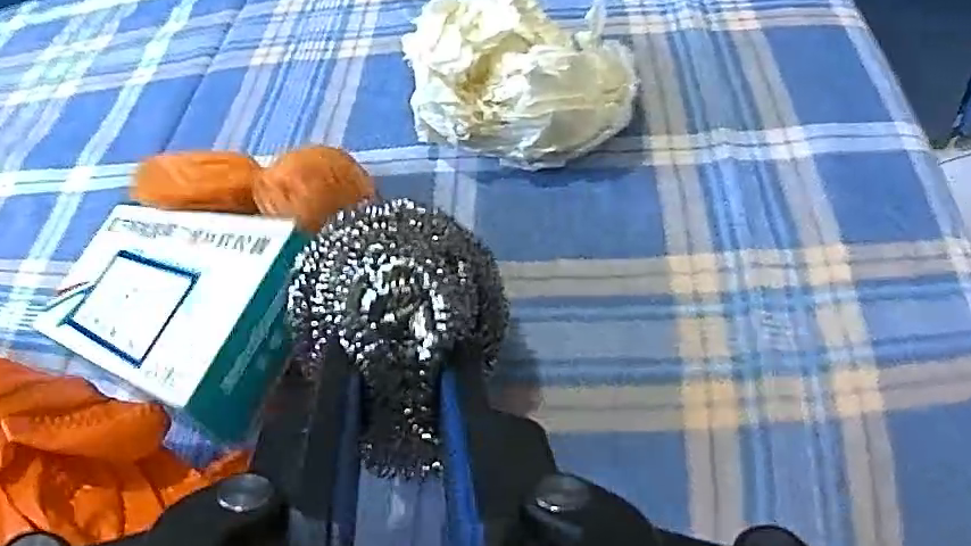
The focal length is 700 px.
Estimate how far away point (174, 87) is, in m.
0.294
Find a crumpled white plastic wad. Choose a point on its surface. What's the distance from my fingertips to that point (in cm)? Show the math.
Where the fingertips would meet: pixel (400, 374), depth ≈ 12.9 cm
Crumpled white plastic wad: pixel (513, 72), depth ≈ 18.4 cm
Ahead = object depth − fingertip depth = 18.4 − 12.9 = 5.5 cm
Right of the fingertips ≈ 3.1 cm
Down from the fingertips ≈ -6.6 cm
Distance = √(ahead² + right² + down²) = √(5.5² + 3.1² + (-6.6)²) = 9.1 cm
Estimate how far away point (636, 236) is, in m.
0.185
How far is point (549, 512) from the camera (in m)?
0.076
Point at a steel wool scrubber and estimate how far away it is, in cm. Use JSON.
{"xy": [399, 294], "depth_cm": 12.9}
